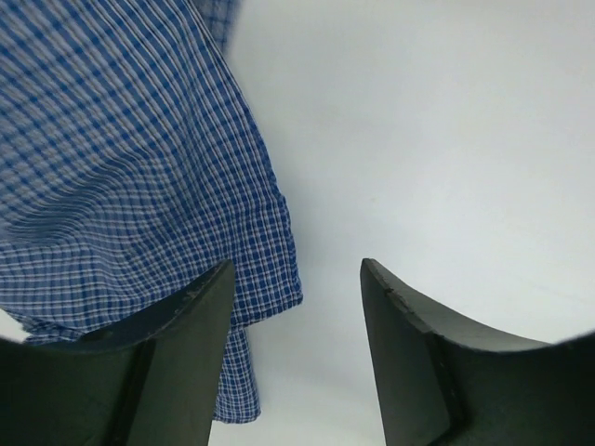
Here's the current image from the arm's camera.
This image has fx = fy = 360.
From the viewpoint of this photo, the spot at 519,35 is 0.17 m away.
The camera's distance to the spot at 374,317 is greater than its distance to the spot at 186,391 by 0.04 m.
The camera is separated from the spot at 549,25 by 0.17 m.
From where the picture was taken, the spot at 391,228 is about 0.22 m away.
